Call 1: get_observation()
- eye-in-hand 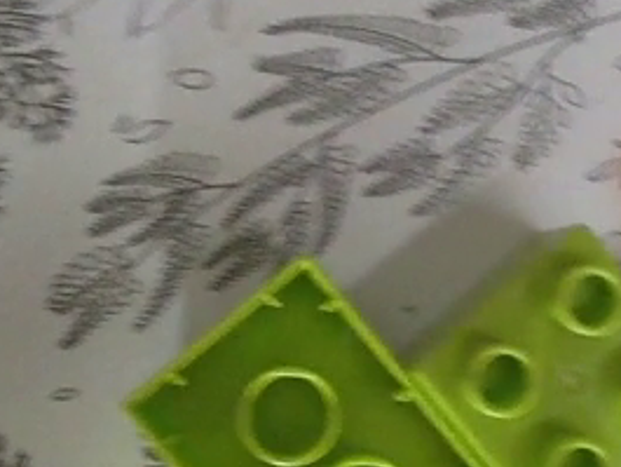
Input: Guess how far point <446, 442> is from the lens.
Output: 0.128 metres.
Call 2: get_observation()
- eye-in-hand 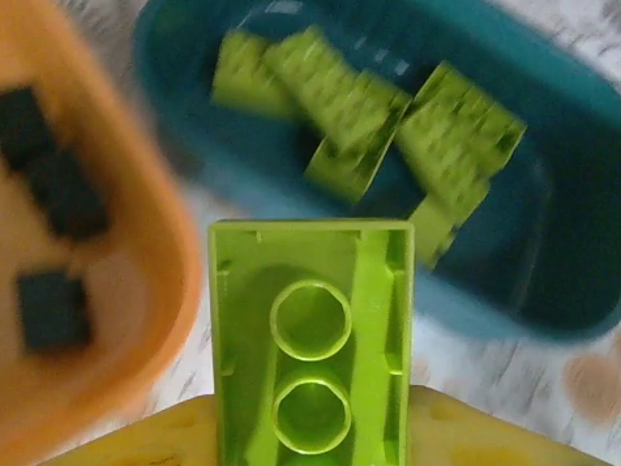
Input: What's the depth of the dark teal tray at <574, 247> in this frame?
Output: 0.270 metres.
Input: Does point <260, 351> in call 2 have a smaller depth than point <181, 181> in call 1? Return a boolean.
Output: True
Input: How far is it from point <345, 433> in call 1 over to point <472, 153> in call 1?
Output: 0.047 metres.
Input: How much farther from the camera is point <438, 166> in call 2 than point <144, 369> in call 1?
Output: 0.136 metres.
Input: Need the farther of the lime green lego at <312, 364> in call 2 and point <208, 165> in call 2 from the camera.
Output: Point <208, 165> in call 2.
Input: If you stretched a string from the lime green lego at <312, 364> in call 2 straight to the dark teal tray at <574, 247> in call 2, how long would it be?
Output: 0.240 metres.
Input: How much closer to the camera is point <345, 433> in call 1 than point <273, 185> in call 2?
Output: 0.067 metres.
